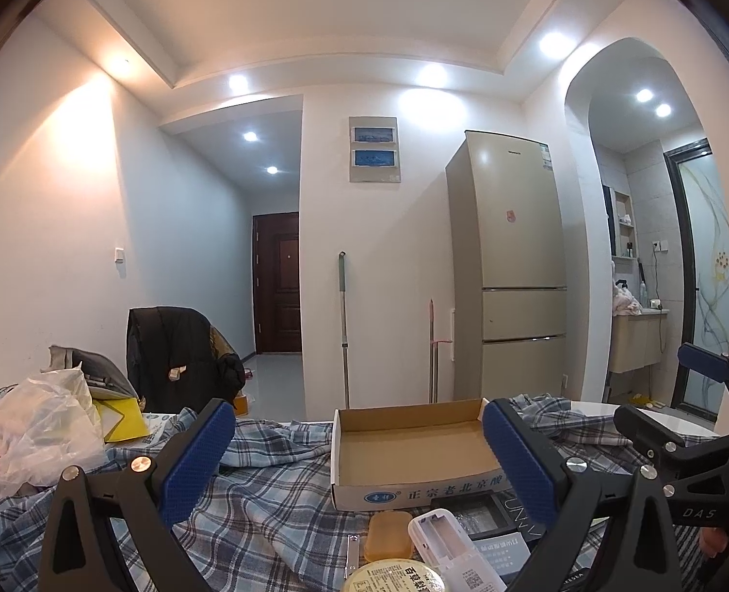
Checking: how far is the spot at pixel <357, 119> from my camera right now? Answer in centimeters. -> 177.9 cm.
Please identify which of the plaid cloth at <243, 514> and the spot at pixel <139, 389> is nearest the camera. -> The plaid cloth at <243, 514>.
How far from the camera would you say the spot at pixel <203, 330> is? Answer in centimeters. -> 134.9 cm.
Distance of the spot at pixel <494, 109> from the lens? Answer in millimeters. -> 1810 mm.
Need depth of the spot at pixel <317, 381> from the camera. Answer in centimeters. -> 177.6 cm.
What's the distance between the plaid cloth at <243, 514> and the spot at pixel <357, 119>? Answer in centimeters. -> 211.2 cm.
